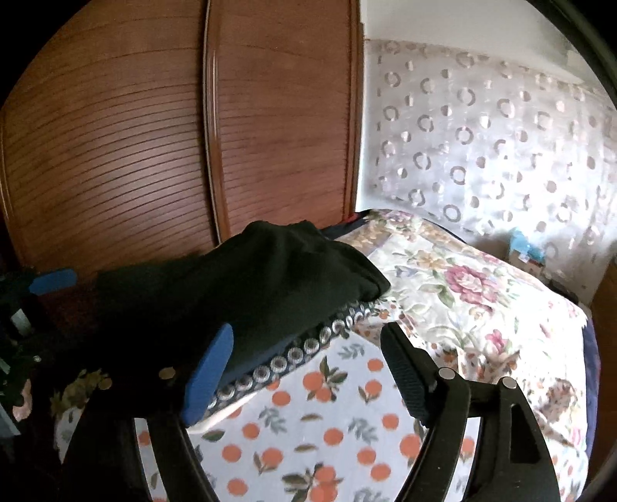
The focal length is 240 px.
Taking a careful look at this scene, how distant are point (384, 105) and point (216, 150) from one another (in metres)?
1.410

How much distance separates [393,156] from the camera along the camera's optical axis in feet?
5.204

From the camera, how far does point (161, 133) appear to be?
0.497 metres

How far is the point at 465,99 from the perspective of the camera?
1010mm

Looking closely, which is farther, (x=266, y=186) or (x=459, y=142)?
(x=459, y=142)

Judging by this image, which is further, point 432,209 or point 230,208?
point 432,209

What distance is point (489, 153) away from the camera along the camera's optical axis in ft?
3.533

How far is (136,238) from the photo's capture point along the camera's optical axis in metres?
0.571

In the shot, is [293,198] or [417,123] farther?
[417,123]

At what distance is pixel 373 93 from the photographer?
1414 millimetres

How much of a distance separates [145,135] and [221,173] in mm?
291

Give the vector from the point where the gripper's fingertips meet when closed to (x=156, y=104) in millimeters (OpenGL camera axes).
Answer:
(-410, 472, -312)

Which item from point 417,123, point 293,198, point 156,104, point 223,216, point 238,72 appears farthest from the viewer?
point 417,123

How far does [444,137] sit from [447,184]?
0.331 meters

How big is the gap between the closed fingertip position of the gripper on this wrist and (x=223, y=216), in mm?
742

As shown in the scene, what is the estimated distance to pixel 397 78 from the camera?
1.235m

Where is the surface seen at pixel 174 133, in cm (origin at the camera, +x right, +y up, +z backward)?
(-37.8, 37.5, -52.9)

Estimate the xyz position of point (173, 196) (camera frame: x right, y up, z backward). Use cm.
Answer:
(-40.3, 20.8, -61.9)

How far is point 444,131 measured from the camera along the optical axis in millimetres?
1229

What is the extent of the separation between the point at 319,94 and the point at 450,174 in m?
1.064

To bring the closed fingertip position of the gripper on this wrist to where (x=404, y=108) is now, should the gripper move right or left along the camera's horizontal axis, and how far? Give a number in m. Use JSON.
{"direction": "right", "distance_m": 0.681}

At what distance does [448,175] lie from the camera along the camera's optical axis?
1.363 meters

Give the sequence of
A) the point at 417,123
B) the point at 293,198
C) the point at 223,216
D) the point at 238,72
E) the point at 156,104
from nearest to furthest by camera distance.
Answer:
the point at 156,104 < the point at 238,72 < the point at 223,216 < the point at 293,198 < the point at 417,123

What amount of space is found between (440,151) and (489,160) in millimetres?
352

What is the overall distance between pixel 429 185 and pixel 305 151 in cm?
104.1

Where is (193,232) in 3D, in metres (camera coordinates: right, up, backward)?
(-0.376, 0.111, -0.723)
